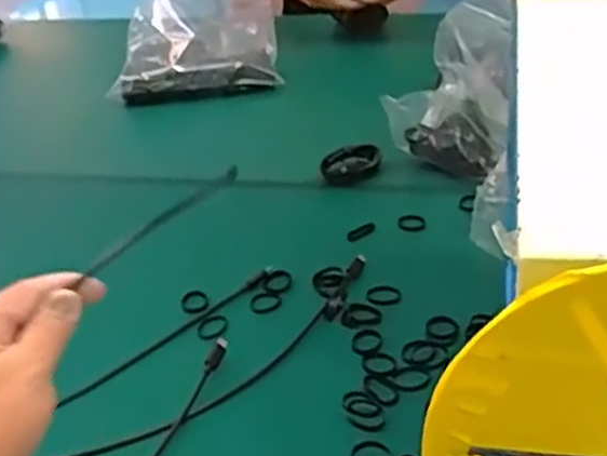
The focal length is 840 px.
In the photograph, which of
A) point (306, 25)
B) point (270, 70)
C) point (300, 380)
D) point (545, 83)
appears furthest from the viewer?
point (306, 25)

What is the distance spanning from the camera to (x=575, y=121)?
14.47 inches

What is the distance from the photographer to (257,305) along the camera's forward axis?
0.729 meters

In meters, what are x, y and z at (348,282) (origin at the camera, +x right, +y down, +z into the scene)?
(0.039, 0.048, 0.736)

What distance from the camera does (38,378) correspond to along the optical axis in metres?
0.383

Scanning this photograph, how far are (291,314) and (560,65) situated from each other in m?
0.383

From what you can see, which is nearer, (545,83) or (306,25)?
(545,83)

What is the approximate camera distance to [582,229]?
0.335m

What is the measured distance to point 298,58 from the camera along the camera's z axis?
121.3 cm

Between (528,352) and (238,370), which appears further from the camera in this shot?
(238,370)

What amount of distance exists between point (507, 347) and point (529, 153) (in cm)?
10.1

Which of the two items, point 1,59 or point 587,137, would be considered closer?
point 587,137

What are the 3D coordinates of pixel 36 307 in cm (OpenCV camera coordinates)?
(-13.0, 3.9, 41.3)

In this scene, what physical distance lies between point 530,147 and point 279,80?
2.795 ft

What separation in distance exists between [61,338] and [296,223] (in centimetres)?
45.1

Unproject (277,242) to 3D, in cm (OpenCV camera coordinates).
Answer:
(-2.5, 1.4, 81.0)

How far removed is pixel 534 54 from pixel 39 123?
1.261 meters

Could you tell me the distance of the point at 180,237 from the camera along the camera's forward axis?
0.824m

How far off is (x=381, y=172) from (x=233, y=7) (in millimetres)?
752

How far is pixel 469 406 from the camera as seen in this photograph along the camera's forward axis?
0.315 m

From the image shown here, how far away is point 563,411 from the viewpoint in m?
0.312

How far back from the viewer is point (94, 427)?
24.93 inches

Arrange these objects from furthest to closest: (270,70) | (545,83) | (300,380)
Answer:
(270,70), (300,380), (545,83)
